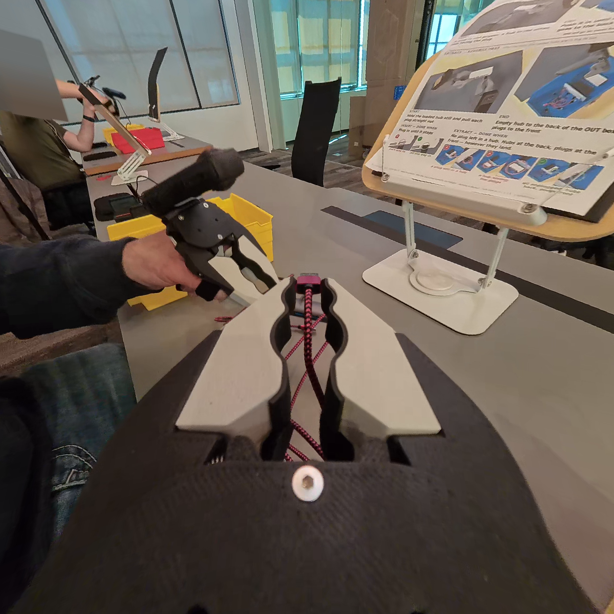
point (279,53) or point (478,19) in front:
point (478,19)
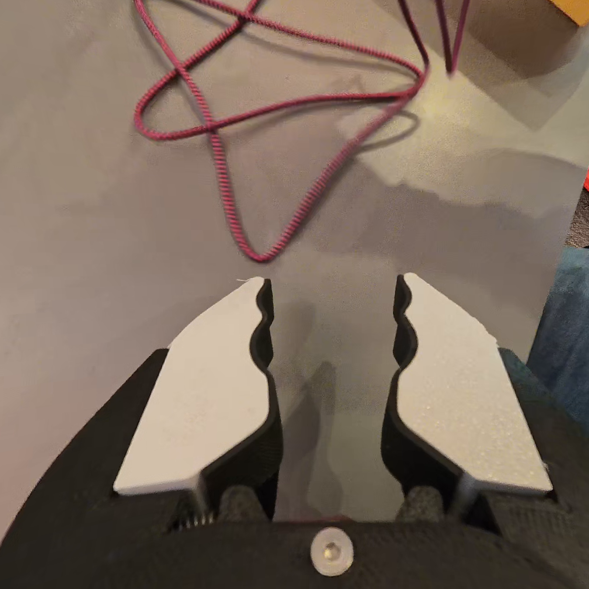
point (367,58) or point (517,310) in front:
point (517,310)
